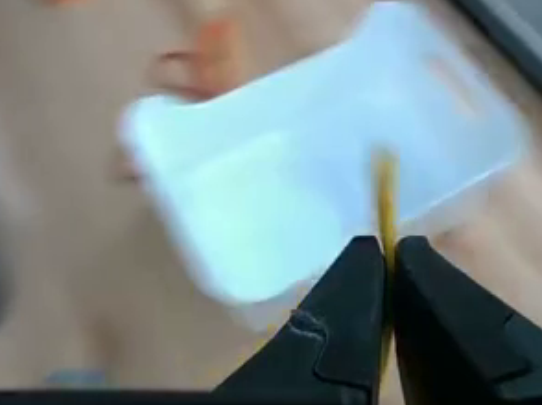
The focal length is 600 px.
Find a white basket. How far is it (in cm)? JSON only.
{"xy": [253, 157], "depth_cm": 40.9}
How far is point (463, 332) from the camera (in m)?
0.07
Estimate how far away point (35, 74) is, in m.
0.44
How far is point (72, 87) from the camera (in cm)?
43.6
